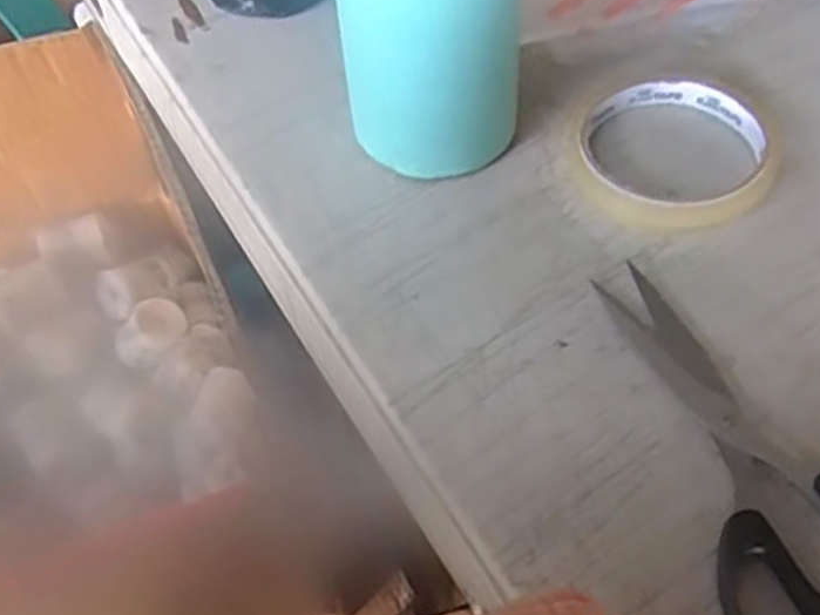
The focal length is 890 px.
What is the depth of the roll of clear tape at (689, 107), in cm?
38.4
